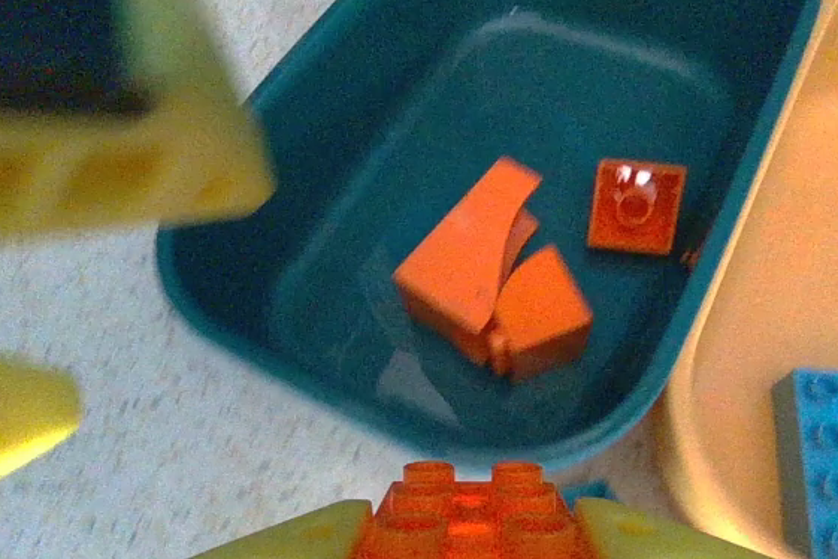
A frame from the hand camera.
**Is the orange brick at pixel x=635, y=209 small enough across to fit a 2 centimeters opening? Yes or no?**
no

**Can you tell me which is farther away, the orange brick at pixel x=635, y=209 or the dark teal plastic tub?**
the dark teal plastic tub

